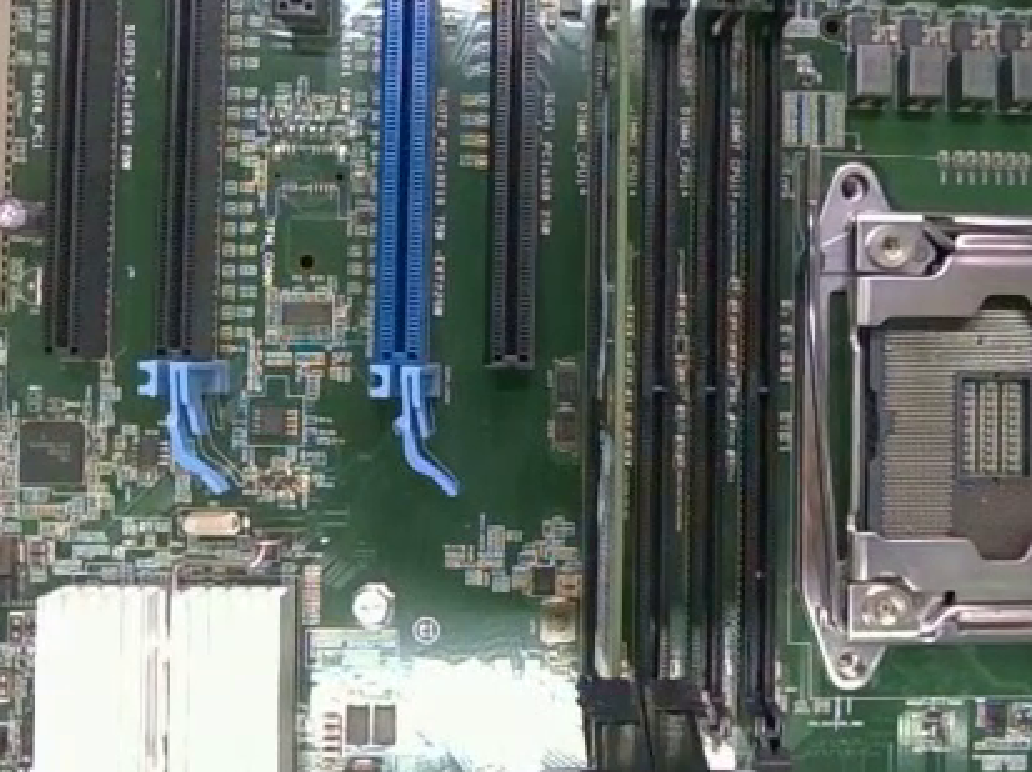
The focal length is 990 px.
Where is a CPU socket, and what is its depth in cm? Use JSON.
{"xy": [1003, 490], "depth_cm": 19.3}
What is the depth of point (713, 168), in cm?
19.3
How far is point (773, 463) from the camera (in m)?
0.19
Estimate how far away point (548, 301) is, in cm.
19.2
